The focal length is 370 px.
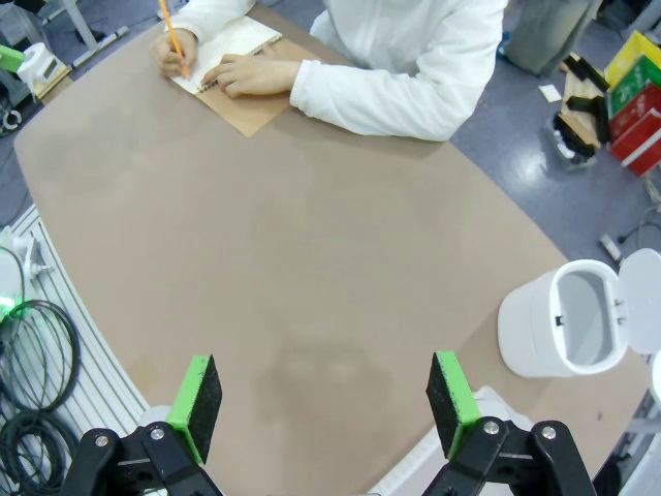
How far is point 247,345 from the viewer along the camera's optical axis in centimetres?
46.8

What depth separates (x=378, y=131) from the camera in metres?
0.552

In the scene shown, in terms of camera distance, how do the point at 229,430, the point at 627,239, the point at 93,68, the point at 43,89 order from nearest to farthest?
the point at 229,430, the point at 93,68, the point at 43,89, the point at 627,239

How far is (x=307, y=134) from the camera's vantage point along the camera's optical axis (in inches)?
22.13

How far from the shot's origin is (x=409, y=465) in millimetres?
419

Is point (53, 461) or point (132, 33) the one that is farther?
point (132, 33)

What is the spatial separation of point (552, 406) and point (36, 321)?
0.935m

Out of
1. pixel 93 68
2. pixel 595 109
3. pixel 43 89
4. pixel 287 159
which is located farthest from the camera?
pixel 595 109

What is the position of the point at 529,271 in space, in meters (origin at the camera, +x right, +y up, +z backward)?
(0.300, -0.018, -0.512)

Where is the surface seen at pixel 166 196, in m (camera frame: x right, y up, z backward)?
(-0.247, 0.094, -0.524)

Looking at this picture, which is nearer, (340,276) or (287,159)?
(340,276)

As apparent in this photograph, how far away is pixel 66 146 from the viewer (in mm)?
550

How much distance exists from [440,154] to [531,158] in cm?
139.6

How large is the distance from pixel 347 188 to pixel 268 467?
1.305ft

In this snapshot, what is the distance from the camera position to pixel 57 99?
1.919 feet

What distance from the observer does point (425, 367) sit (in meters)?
0.468

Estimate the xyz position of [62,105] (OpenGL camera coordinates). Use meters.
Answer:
(-0.545, 0.312, -0.579)

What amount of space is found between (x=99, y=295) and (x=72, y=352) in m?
0.214

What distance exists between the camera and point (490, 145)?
1.650 metres

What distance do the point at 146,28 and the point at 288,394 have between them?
2.353 m

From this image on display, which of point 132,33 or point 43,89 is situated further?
point 132,33

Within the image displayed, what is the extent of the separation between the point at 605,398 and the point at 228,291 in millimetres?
603

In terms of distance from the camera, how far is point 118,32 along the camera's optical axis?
1764mm
